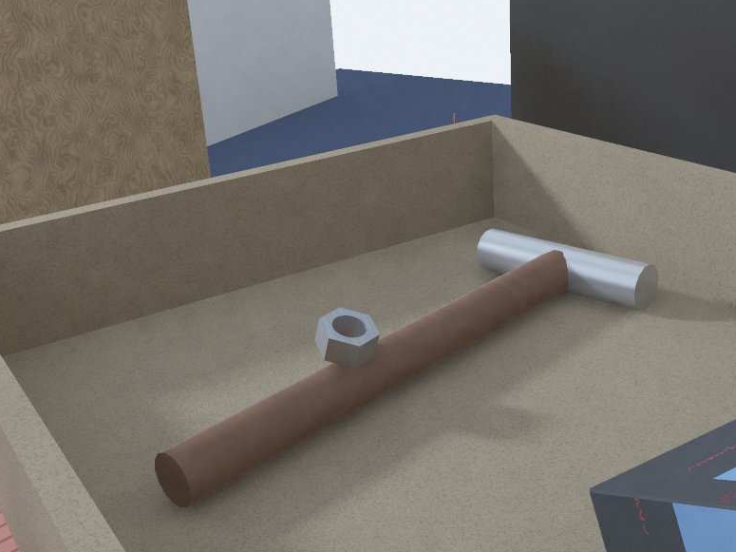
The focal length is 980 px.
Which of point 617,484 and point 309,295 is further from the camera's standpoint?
point 309,295

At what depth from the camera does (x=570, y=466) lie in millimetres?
414

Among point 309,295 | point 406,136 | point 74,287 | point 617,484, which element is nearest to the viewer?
point 617,484

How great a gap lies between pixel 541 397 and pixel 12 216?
60.6cm

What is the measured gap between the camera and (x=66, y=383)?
0.52 metres

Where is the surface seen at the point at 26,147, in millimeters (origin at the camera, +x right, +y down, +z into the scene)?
(-313, -117, 897)

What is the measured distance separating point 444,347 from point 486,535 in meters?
0.14

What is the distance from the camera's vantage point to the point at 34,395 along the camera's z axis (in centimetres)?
50.8

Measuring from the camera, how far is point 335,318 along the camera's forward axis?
1.527ft

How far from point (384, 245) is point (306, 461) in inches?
10.44

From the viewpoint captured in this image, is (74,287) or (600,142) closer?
(74,287)

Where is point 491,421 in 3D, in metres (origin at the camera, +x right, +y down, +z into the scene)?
(0.057, 0.067, 0.452)

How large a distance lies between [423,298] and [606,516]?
305 millimetres

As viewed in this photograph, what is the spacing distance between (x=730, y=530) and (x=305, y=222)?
1.377 ft

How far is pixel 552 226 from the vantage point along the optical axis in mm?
665

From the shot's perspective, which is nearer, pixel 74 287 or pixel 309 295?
pixel 74 287

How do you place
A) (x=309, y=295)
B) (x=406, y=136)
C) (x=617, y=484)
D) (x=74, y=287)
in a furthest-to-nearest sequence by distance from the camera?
(x=406, y=136) > (x=309, y=295) > (x=74, y=287) > (x=617, y=484)

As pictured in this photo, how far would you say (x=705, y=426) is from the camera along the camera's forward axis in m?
0.44

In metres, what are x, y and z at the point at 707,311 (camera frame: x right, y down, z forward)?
(0.189, 0.020, 0.545)

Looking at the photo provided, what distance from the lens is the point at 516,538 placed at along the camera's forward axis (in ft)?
1.22

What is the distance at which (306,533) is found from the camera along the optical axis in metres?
0.38

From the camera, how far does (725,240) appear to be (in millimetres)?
541

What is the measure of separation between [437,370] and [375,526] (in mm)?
132
